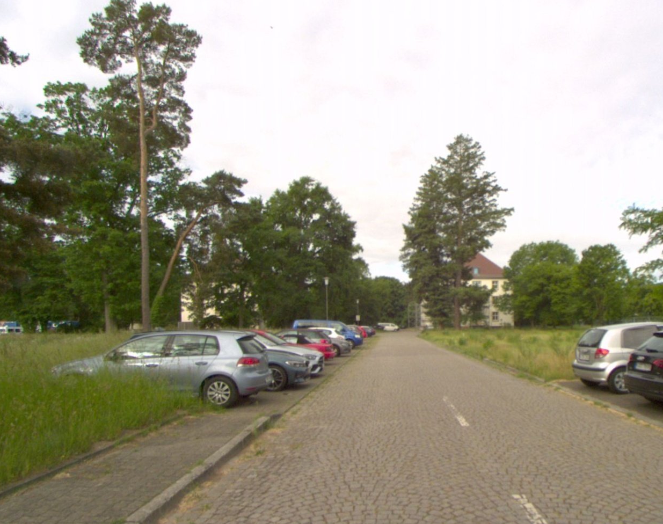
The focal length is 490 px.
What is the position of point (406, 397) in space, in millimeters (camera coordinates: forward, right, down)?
(10469, 1693, 3006)

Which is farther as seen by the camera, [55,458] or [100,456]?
[100,456]

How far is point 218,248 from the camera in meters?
60.9

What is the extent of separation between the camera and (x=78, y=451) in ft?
18.9

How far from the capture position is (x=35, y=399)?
623cm

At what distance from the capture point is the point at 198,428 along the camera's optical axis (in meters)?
7.78

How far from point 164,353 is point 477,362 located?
530 inches

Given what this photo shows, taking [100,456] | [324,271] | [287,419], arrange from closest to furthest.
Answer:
1. [100,456]
2. [287,419]
3. [324,271]

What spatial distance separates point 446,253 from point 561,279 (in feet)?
60.0

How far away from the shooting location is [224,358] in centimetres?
951

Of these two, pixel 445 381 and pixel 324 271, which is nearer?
pixel 445 381

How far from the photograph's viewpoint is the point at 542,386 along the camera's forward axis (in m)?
11.7

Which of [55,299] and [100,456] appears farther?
[55,299]

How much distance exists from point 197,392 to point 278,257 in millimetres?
63071

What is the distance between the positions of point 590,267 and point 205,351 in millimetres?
59070

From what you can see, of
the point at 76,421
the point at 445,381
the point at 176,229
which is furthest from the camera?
the point at 176,229

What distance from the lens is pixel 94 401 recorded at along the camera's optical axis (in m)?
6.17

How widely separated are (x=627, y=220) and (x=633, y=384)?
24.4ft

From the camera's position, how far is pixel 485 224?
72.3m

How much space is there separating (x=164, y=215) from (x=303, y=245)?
24.4 metres

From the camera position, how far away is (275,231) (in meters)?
83.2

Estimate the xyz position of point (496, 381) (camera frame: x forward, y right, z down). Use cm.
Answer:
(1273, 462, 329)

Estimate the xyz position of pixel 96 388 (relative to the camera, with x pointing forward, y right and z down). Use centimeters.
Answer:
(690, -301, 172)
